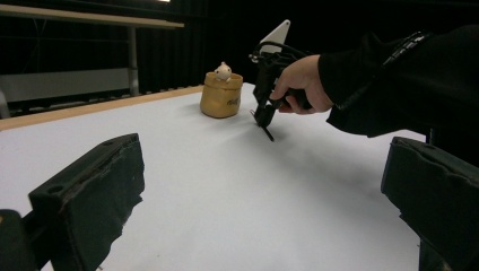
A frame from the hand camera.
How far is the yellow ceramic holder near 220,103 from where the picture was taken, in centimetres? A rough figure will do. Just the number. 47
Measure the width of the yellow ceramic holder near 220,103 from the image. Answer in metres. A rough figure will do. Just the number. 0.07
